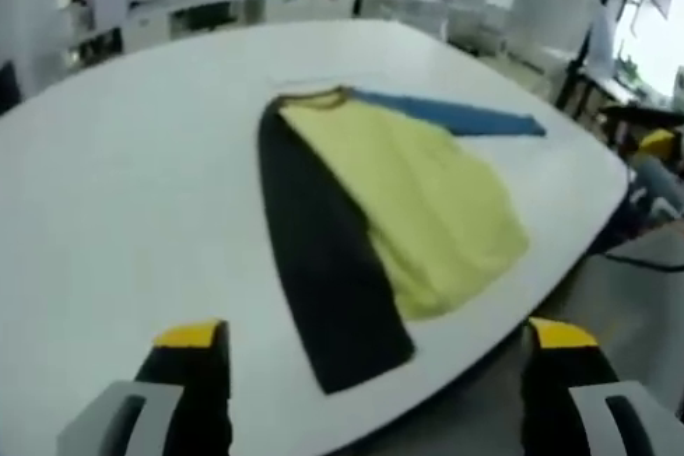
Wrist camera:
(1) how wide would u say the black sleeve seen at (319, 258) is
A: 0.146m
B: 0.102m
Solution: B
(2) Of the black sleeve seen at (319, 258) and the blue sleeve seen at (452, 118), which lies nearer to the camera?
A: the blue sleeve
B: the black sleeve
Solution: B
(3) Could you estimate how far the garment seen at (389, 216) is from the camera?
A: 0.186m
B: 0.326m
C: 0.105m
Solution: B
